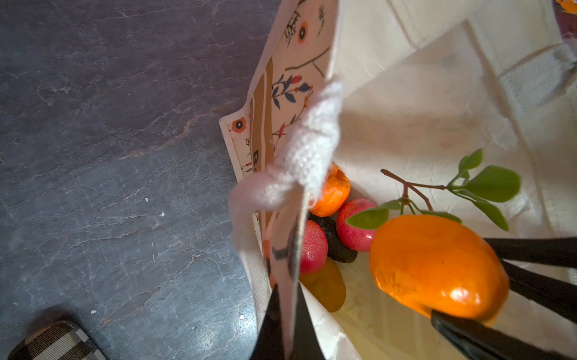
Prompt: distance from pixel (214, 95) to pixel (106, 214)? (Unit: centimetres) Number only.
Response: 22.3

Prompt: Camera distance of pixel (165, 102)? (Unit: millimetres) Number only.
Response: 314

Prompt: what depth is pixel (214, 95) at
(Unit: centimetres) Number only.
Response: 33.2

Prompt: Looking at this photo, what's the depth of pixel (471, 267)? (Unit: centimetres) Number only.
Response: 9.4

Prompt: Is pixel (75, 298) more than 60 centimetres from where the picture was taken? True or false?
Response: False.

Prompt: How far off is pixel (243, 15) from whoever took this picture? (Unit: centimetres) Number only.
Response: 36.2

